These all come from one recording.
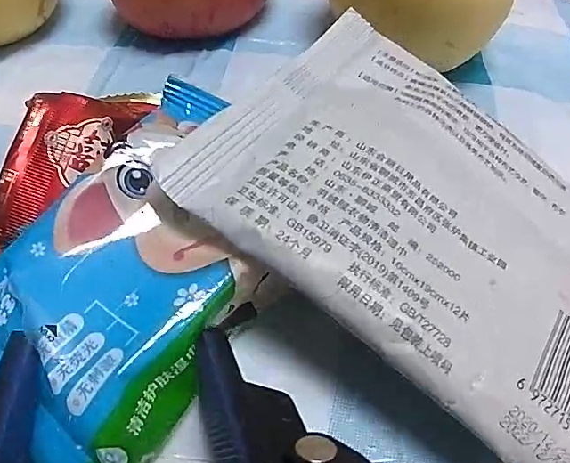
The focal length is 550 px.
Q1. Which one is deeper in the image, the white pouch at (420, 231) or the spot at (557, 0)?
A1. spot at (557, 0)

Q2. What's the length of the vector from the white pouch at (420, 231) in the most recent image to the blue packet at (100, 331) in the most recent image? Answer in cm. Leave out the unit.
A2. 7.1

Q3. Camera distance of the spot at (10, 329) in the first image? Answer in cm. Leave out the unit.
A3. 11.1

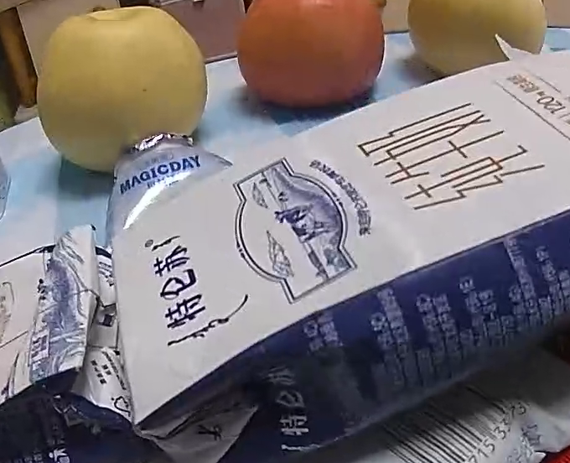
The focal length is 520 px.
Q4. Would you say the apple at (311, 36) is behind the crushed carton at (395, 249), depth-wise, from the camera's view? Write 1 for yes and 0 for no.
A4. 1

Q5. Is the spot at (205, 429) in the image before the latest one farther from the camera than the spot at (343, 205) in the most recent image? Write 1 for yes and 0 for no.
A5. 1

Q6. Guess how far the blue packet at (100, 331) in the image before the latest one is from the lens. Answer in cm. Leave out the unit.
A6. 11.0

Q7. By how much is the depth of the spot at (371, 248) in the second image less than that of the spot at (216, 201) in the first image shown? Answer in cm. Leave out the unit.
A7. 3.0

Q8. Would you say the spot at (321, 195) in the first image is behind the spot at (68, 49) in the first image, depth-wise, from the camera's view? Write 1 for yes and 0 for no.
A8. 0

